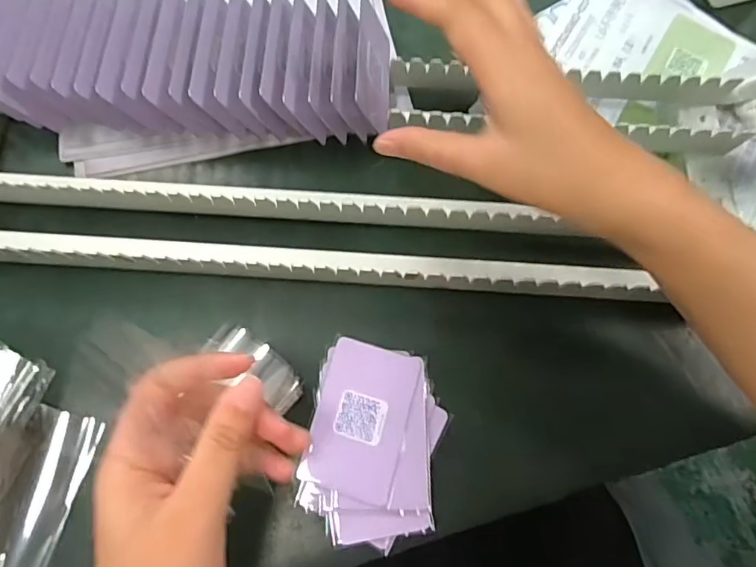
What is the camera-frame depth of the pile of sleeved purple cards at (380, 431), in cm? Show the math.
Opposite edges: (374, 345), (346, 546)
Real span parallel to the image plane ≈ 12.3 cm
Span in pixels = sqrt((374 - 346)^2 + (546 - 345)^2) = 203 px
Focal length ≈ 510 px
Depth = focal length * real span / span in pixels = 510 * 12.3 / 203 = 30.9 cm
